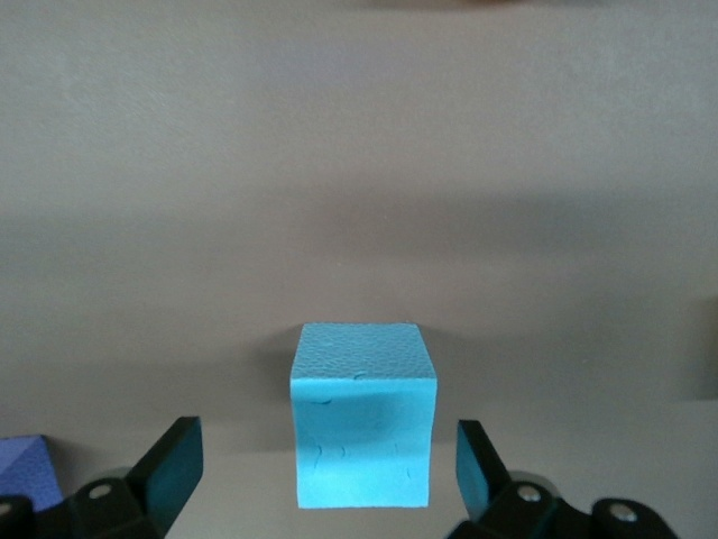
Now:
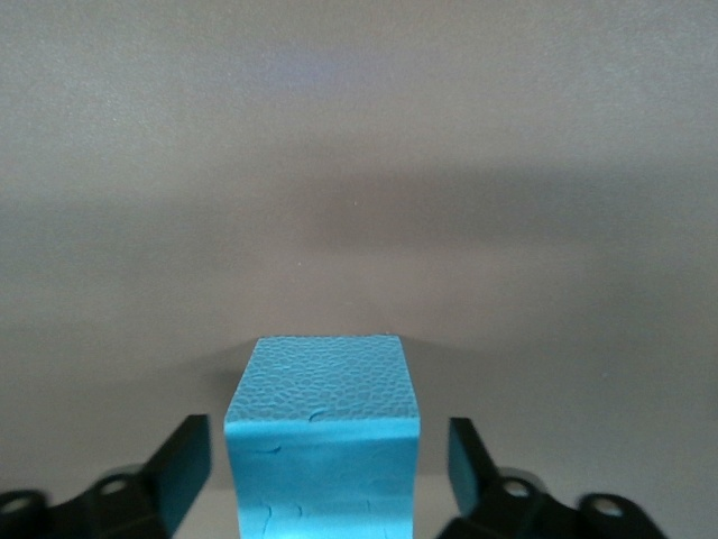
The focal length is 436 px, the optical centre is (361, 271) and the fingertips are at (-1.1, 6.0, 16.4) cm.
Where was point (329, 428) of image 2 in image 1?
[368, 386]
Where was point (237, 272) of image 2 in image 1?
[289, 270]
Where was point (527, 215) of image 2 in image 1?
[522, 228]
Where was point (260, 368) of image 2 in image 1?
[310, 345]
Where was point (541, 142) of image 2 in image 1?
[532, 171]
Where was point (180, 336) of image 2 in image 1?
[241, 320]
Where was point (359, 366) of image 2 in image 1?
[387, 345]
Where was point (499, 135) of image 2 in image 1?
[499, 165]
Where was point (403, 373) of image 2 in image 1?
[422, 350]
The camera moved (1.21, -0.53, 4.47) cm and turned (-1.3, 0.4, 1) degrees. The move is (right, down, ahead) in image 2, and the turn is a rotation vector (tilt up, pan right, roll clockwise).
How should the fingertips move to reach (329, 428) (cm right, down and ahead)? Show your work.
Same point in image 1: (368, 386)
Lens distortion: small
Without the rotation = (368, 386) rotated by (1.3, -0.4, -1) degrees = (367, 375)
Parallax in y = 375 - 428 = -53 px
Pixels from centre = 375 - 271 = 104 px
Depth = (focal length * move down - pixels from centre * move ahead) / parallax = (436 * (-0.53) - 104 * 4.47) / (-53) = (-231.08 - 464.88) / (-53) = -695.96 / (-53) = 13.1 cm
Right of the camera = (x - centre x) * depth / focal length = (329 - 361) * 13.1 / 436 = -1.0 cm
Down from the camera = (y - centre y) * depth / focal length = (428 - 271) * 13.1 / 436 = 4.7 cm
Offset = (right, down, depth) - fingertips = (-1.0, 4.7, 13.1) - (-1.1, 6.0, 16.4) = (0.1, -1.3, -3.3) cm
Between the fingers? maybe
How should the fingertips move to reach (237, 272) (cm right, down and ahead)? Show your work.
Same point in image 1: (289, 270)
Lens distortion: small
Without the rotation = (289, 270) rotated by (1.3, -0.4, -1) degrees = (286, 261)
Parallax in x = 286 - 237 = 49 px
Pixels from centre = 286 - 361 = -75 px
Depth = (focal length * move right - pixels from centre * move ahead) / parallax = (436 * 1.21 - (-75) * 4.47) / 49 = (527.56 - (-335.25)) / 49 = 862.81 / 49 = 17.6 cm
Right of the camera = (x - centre x) * depth / focal length = (237 - 361) * 17.6 / 436 = -5.0 cm
Down from the camera = (y - centre y) * depth / focal length = (272 - 271) * 17.6 / 436 = 0.0 cm
Offset = (right, down, depth) - fingertips = (-5.0, 0.0, 17.6) - (-1.1, 6.0, 16.4) = (-3.9, -6.0, 1.2) cm
Between the fingers? no
